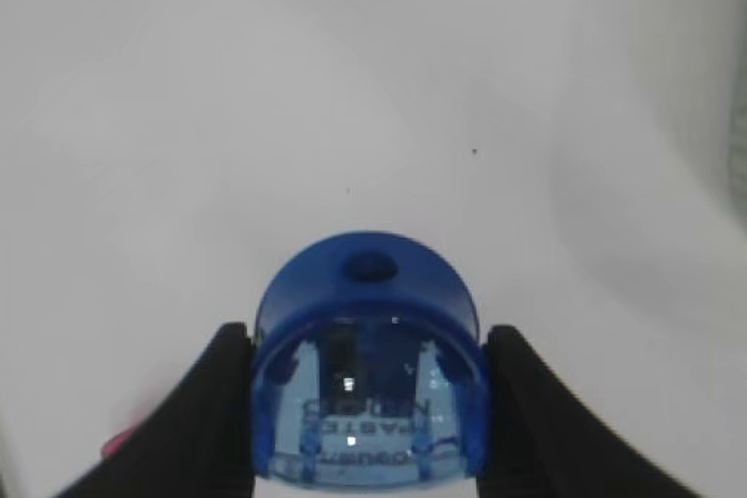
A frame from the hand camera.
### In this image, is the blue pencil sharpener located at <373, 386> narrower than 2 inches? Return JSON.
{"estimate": true}

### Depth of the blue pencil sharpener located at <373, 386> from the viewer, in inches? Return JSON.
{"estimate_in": 4.0}

